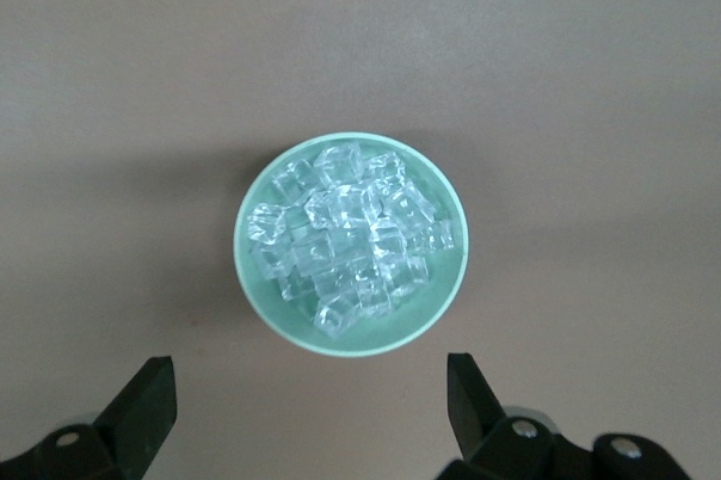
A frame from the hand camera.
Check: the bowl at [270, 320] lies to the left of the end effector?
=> Yes
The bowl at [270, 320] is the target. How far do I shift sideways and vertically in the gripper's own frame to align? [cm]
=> left: 3.0; down: 2.5
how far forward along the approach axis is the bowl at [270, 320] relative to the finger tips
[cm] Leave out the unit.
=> 10.3
